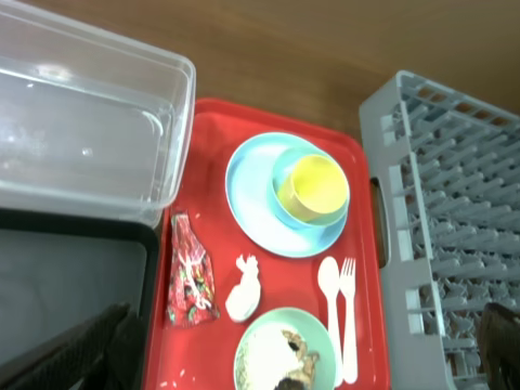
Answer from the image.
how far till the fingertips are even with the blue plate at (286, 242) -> 12.8 inches
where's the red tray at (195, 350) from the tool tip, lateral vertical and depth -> left: 4.9 inches / down: 9.6 inches / forward: 7.6 inches
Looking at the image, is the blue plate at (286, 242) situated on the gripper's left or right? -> left
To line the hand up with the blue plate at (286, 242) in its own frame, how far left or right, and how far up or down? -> left: 1.3 inches / down: 7.5 inches
